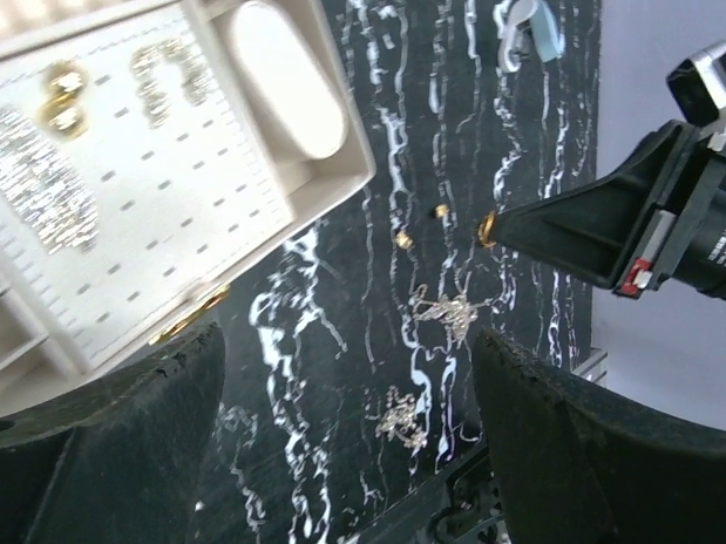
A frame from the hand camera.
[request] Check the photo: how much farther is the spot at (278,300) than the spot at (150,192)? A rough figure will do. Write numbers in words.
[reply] Six inches.
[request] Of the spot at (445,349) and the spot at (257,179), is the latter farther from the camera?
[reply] No.
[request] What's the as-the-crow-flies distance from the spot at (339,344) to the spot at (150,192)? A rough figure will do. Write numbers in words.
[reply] Eight inches.
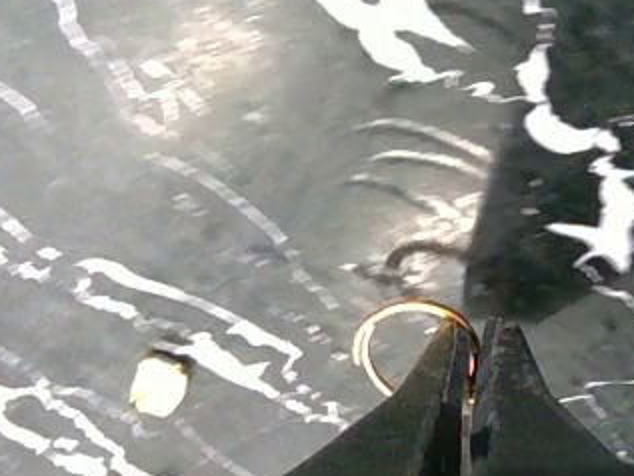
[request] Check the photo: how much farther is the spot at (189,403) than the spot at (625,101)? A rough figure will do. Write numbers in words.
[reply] Three inches.
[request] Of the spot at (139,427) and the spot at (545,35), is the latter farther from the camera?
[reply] No.
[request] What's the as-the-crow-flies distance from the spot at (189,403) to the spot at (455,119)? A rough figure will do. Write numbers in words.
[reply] Four inches.
